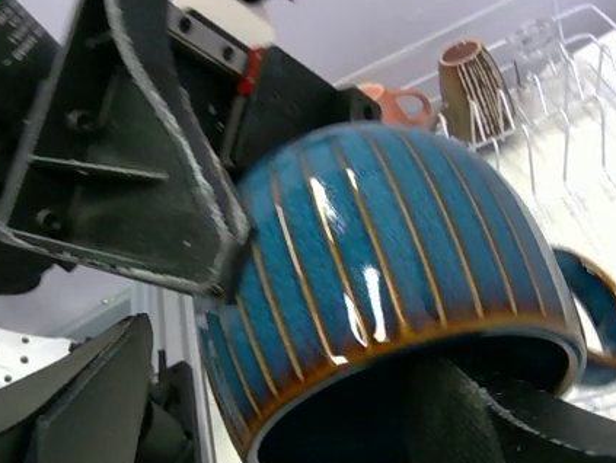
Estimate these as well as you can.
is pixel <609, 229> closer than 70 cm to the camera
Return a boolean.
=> true
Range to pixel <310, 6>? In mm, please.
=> 608
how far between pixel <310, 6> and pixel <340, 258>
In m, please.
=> 0.554
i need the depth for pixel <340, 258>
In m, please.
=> 0.108
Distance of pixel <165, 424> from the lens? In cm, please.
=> 50.4
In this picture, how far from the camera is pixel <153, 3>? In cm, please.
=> 16.4
